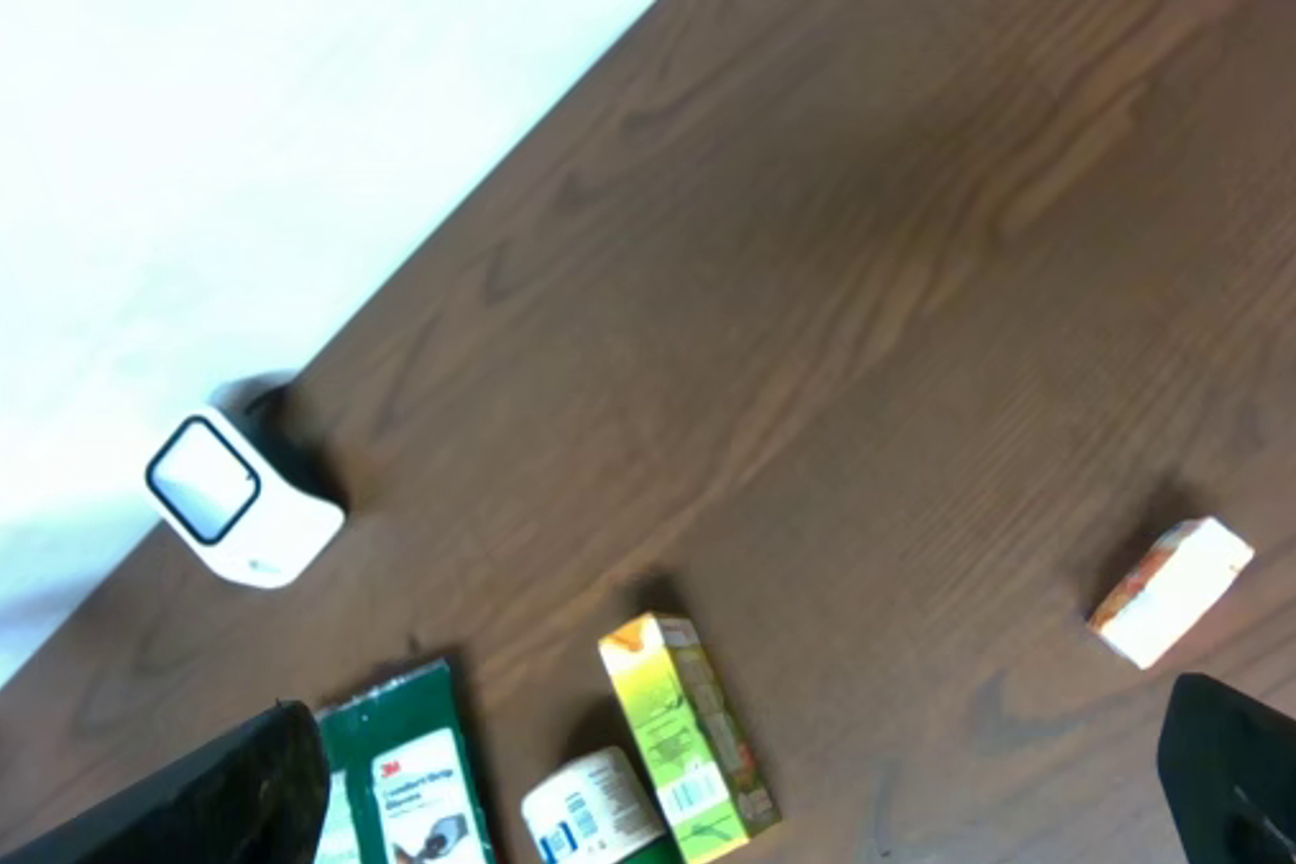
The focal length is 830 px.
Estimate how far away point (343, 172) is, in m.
0.60
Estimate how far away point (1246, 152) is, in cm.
45.4
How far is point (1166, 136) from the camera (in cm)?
47.2
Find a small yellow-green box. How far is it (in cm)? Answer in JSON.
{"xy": [717, 803], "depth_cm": 43.2}
